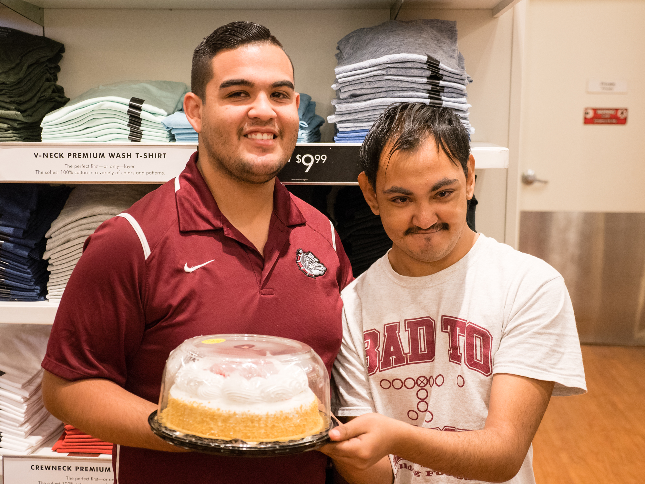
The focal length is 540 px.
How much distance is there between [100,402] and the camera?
3.71ft

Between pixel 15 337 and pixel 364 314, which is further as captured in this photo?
pixel 15 337

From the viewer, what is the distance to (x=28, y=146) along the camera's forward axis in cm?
168

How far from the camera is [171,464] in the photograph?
122cm

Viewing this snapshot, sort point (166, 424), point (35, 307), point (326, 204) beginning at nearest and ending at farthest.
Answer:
1. point (166, 424)
2. point (35, 307)
3. point (326, 204)

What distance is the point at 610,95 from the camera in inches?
168

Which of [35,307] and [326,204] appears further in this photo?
[326,204]

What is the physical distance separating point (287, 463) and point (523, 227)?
3779mm

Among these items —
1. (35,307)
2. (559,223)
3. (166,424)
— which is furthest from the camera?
(559,223)

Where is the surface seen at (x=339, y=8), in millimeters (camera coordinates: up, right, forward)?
(932, 69, 2164)

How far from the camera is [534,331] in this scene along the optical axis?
116 cm

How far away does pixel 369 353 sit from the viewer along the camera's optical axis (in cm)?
132

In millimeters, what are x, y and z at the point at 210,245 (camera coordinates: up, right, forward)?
(-7, -260, 1261)

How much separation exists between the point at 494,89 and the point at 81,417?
183 cm

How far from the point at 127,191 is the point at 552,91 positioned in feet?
11.7

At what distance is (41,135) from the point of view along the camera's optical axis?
1919 millimetres

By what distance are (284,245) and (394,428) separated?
0.54 metres

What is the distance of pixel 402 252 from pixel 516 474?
0.56 meters

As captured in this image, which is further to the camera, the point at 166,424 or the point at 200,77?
the point at 200,77

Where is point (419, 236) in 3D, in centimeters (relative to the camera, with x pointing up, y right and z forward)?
(1, 22, 124)

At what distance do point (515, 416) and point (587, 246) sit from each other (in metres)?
3.91

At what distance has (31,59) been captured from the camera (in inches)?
76.4

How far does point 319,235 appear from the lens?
4.87 ft
